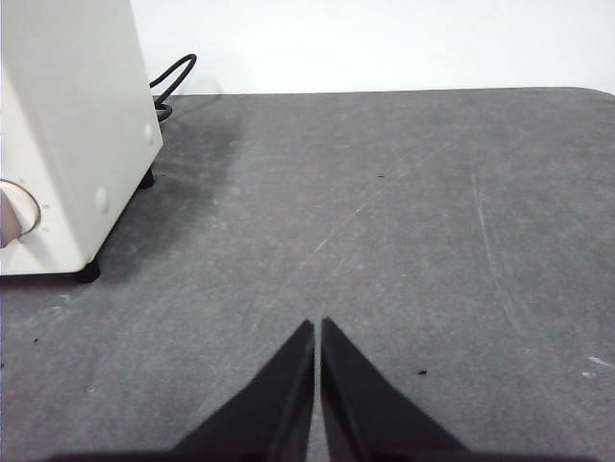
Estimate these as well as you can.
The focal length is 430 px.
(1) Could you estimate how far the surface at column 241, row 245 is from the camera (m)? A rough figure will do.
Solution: That's 0.35m.
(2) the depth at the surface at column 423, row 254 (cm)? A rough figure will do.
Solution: Somewhere near 34cm.
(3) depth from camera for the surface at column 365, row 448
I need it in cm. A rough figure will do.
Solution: It's about 7cm away.
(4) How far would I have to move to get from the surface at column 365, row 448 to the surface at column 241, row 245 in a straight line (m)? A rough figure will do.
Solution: Around 0.30m.
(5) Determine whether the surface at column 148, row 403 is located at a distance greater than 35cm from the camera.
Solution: no
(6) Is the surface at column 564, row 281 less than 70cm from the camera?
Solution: yes
